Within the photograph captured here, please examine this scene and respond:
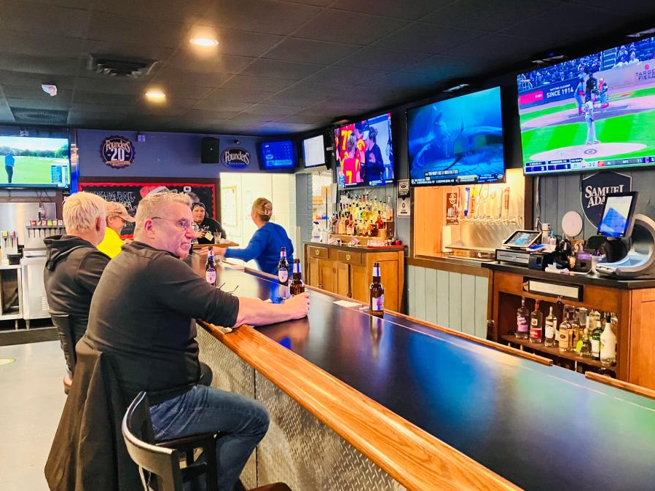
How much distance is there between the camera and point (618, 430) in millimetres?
1342

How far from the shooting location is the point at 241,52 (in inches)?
170

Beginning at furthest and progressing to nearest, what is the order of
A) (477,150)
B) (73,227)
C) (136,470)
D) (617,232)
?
1. (477,150)
2. (617,232)
3. (73,227)
4. (136,470)

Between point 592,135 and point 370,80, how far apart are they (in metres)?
2.13

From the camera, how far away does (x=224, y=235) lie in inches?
326

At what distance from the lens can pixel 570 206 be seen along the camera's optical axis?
4.57 m

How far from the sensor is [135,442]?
48.5 inches

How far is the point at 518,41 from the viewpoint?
4126 mm

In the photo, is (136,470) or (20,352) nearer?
(136,470)

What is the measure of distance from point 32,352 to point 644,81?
6.19 meters

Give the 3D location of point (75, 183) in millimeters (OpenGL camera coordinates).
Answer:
(-3753, 916, -8159)

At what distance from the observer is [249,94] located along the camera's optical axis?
589cm

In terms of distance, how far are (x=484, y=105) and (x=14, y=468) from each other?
4.66m

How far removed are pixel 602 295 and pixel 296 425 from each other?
2.51 m

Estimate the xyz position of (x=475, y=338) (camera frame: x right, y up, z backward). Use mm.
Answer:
(642, -403, -2382)

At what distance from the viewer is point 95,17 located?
3.46m

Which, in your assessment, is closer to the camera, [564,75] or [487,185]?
[564,75]

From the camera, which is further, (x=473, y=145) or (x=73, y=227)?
(x=473, y=145)

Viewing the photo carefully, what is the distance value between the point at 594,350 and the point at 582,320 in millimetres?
429

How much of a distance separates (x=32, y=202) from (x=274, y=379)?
768cm

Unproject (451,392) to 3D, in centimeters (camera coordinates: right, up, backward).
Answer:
(36, -43, -161)

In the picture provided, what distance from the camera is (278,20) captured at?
11.8ft

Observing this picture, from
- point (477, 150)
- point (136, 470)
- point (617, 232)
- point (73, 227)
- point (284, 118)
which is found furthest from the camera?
point (284, 118)
